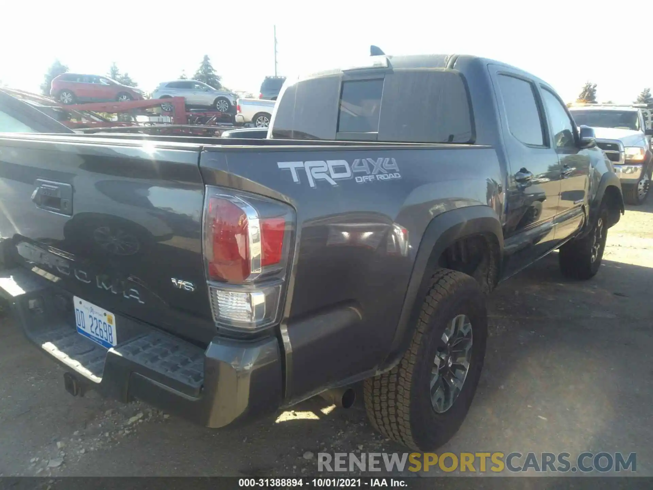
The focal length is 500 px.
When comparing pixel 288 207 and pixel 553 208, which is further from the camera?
pixel 553 208

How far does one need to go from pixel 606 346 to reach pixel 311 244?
309cm

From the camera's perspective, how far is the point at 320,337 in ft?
5.92

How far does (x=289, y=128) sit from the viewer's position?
151 inches

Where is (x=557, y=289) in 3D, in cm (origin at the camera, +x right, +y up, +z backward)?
(237, -46, -516)

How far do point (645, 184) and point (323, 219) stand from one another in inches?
436

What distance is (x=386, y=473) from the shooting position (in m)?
2.44

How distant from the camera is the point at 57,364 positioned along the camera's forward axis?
2.16 meters

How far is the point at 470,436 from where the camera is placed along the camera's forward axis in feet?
8.97

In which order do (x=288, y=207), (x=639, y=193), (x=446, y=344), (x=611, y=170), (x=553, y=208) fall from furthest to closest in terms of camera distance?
(x=639, y=193), (x=611, y=170), (x=553, y=208), (x=446, y=344), (x=288, y=207)

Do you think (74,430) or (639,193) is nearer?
(74,430)

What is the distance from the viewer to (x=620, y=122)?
35.4 feet

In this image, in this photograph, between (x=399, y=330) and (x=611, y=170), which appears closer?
(x=399, y=330)

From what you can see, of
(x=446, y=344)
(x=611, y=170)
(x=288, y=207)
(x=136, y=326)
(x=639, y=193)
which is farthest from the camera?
(x=639, y=193)

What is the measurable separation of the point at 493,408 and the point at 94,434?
7.35 feet

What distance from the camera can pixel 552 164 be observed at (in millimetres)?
3693

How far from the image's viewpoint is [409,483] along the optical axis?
2381mm

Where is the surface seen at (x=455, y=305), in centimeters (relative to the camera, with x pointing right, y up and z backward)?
(63, -30, -245)

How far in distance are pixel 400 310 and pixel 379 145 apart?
0.72 meters

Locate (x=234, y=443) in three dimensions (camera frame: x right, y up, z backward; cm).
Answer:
(-48, -103, -261)

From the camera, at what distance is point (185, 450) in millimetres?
2545

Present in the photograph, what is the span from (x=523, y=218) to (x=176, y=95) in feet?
62.3

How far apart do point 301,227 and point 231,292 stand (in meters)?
0.31
